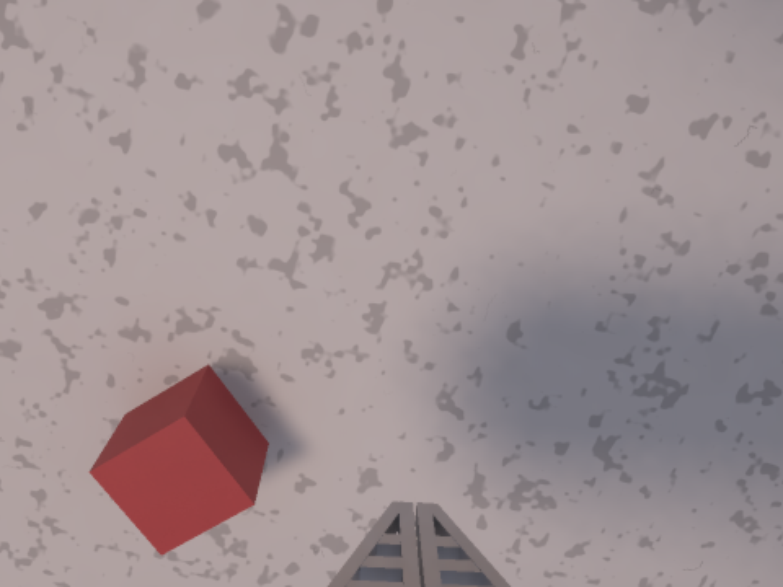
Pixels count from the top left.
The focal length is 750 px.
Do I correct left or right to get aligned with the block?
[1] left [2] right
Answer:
1
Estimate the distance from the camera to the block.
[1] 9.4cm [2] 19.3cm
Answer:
2
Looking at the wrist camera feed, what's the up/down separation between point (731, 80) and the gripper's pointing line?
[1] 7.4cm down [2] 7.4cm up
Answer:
2
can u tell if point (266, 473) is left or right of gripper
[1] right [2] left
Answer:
2
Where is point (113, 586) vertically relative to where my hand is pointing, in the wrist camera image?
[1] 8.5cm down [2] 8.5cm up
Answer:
1
